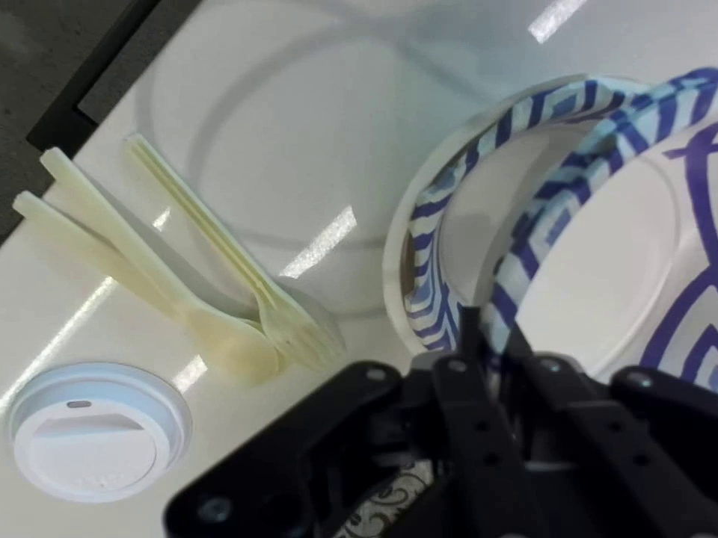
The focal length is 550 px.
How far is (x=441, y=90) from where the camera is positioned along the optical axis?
0.250m

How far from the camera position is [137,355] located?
29.7 cm

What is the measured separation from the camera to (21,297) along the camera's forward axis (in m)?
0.271

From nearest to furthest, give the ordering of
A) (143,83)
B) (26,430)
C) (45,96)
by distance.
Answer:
(143,83)
(26,430)
(45,96)

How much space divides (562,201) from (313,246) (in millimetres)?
164

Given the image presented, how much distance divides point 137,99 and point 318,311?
5.23 inches

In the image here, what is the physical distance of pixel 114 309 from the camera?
28.1 cm

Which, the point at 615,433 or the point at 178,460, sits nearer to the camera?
the point at 615,433

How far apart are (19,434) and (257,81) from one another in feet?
0.712

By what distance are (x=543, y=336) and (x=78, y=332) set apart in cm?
23.3

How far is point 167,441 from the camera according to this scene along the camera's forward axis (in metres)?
0.306

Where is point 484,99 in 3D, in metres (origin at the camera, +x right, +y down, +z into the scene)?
(0.059, -0.079, 0.255)

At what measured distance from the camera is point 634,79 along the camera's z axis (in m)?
0.260

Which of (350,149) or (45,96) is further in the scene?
(45,96)

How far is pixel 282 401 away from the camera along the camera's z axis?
0.329 metres

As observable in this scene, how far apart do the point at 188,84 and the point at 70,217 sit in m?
0.082

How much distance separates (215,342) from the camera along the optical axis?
28.2 cm

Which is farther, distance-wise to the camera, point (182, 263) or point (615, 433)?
point (182, 263)

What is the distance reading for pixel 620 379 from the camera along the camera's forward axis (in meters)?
0.118

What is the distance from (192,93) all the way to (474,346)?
0.551 feet

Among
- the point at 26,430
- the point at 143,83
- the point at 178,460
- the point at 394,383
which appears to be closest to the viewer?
the point at 394,383

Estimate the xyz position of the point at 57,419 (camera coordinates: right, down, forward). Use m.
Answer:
(-0.154, 0.077, 0.288)

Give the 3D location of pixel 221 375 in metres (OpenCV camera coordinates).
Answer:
(-0.073, 0.057, 0.295)
